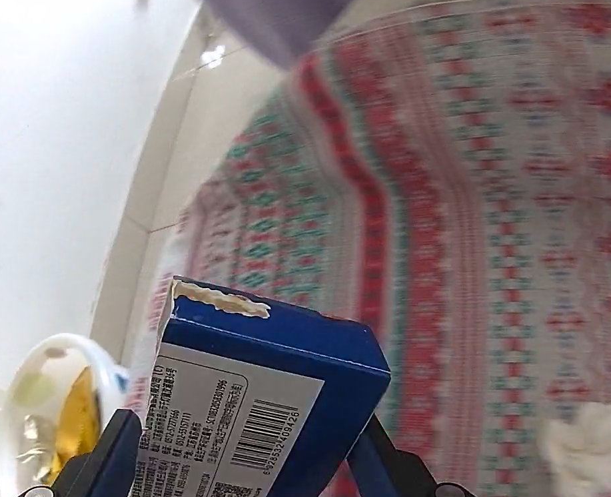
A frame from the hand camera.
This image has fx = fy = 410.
the surface at (134,440) depth (from camera)	9cm
camera range to the surface at (576,458)	12cm
range to the surface at (453,270)	18cm
